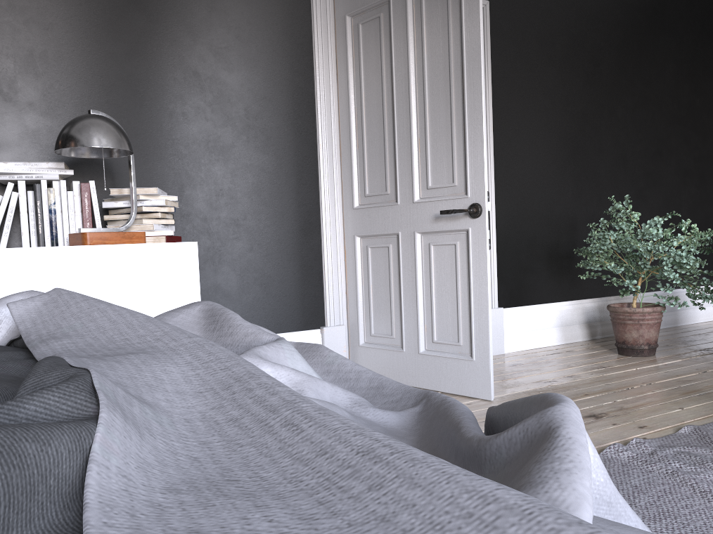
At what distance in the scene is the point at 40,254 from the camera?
8.34 feet

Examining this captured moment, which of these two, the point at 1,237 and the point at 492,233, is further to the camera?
the point at 492,233

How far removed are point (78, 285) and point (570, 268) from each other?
3.67 m

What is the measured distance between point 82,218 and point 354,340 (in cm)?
176

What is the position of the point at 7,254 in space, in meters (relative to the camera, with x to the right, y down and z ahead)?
(-1.39, -0.05, 2.49)

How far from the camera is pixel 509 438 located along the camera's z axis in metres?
0.47

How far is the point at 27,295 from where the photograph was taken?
1220 millimetres

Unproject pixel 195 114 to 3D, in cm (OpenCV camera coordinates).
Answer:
(-90, -85, 349)

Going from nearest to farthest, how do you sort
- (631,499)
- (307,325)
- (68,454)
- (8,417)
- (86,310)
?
(68,454), (8,417), (86,310), (631,499), (307,325)

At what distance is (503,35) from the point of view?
4561 mm

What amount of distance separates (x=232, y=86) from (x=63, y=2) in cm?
92

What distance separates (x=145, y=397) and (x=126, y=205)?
104 inches

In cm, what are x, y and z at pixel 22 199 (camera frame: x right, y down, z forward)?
(-150, -30, 280)

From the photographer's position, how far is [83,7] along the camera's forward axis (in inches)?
127

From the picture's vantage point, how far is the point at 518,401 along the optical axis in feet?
2.06

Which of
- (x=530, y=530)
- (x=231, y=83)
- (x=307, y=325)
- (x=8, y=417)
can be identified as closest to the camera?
(x=530, y=530)

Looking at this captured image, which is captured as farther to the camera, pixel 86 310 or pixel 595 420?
pixel 595 420

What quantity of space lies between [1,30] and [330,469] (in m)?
3.39

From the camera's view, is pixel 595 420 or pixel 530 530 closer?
pixel 530 530

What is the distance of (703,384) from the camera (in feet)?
11.1

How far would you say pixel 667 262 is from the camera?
3.95m

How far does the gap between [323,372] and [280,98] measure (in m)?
2.97

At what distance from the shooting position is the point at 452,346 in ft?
11.1
